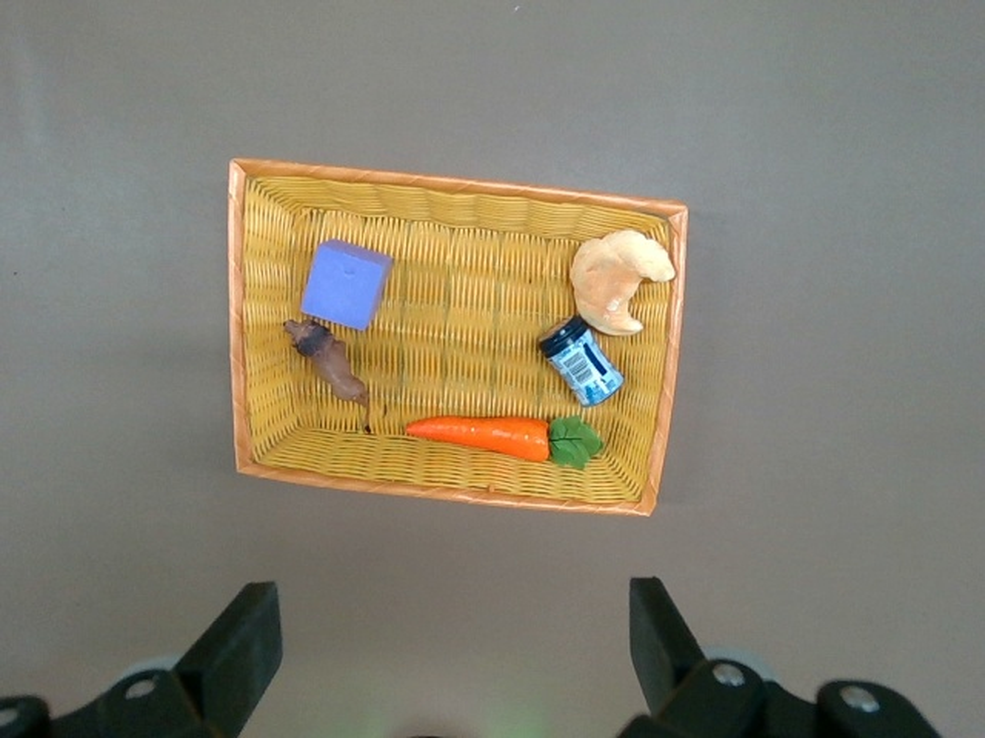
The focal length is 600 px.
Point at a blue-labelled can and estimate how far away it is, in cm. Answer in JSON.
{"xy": [570, 346], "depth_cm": 53.7}
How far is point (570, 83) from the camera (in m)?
0.535
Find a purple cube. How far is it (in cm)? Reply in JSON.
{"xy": [343, 292], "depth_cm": 50.9}
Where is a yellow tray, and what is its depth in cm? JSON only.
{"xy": [480, 249], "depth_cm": 56.1}
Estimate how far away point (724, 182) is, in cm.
54.6
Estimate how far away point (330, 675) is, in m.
0.637
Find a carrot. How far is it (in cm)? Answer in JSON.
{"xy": [517, 437], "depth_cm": 55.7}
